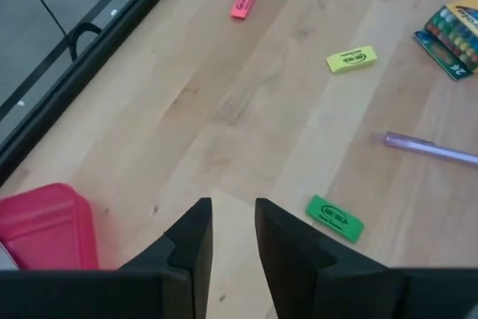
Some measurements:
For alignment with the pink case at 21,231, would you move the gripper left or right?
left
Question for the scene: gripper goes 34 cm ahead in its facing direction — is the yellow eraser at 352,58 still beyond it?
no
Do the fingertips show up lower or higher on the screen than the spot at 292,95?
lower
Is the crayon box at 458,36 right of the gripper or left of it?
right
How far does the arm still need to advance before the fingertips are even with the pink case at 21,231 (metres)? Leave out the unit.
0.149
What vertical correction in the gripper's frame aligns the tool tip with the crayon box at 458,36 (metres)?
0.076 up
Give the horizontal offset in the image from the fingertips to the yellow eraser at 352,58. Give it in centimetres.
14.7 right
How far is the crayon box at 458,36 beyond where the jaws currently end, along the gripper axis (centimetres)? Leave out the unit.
21.8
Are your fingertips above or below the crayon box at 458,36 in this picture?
below
